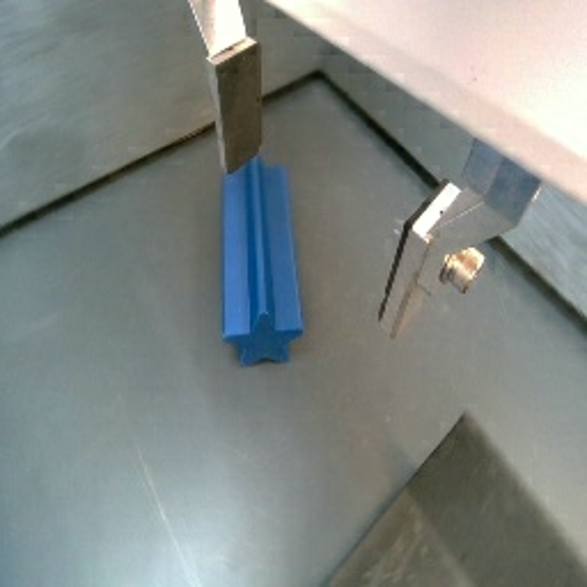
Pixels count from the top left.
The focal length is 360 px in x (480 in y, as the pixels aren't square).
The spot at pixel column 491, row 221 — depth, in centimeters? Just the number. 9.4
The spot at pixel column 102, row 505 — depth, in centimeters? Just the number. 17.4
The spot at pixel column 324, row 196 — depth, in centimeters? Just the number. 27.6
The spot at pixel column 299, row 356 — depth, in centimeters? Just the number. 21.4
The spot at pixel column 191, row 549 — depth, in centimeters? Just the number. 16.7
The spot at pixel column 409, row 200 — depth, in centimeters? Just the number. 27.8
